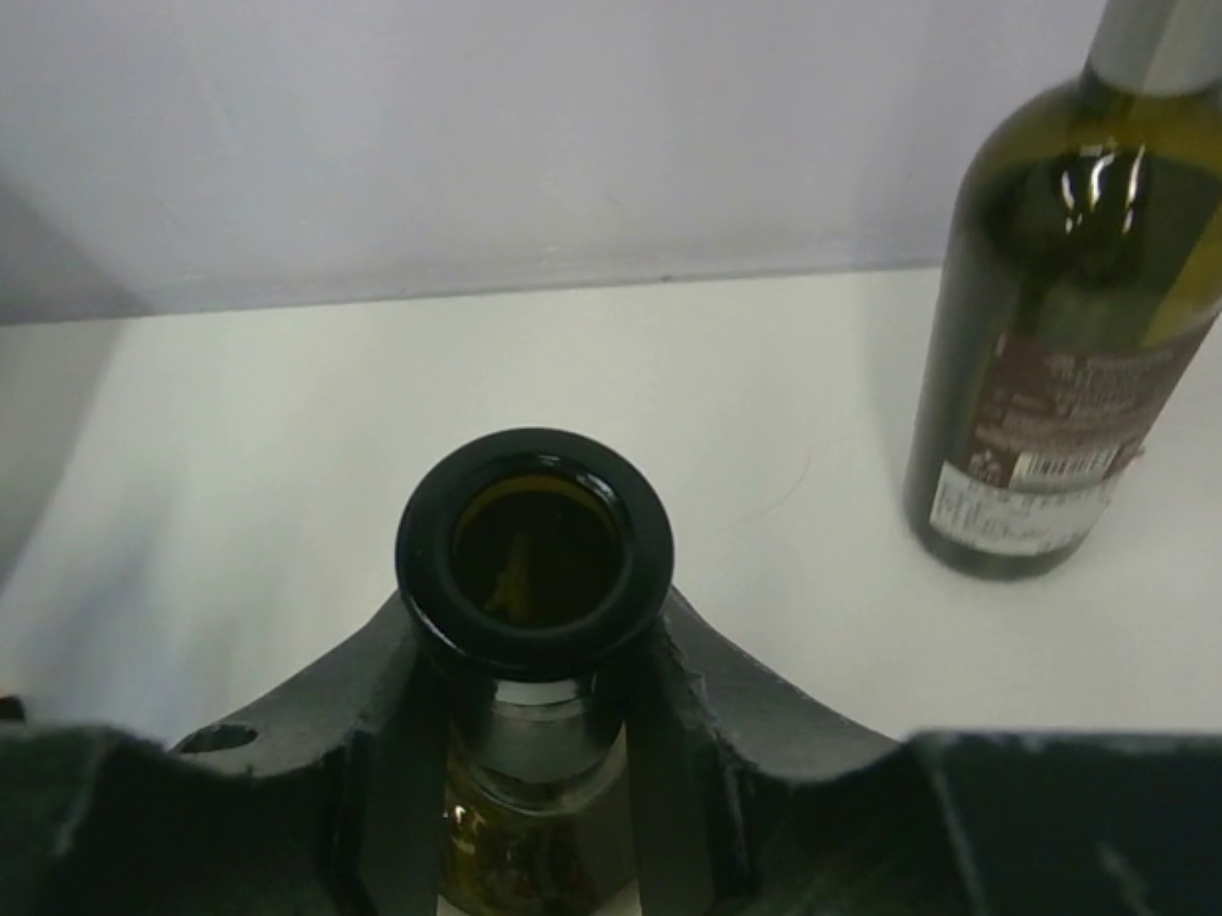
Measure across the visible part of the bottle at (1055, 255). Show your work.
Real size ≈ 7.5 cm
Endpoints: (957, 200), (1201, 338)
Apparent size = sqrt((1201 - 957)^2 + (338 - 200)^2) = 280 px
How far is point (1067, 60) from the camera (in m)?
0.376
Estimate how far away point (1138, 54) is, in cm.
18.7
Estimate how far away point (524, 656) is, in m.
0.090
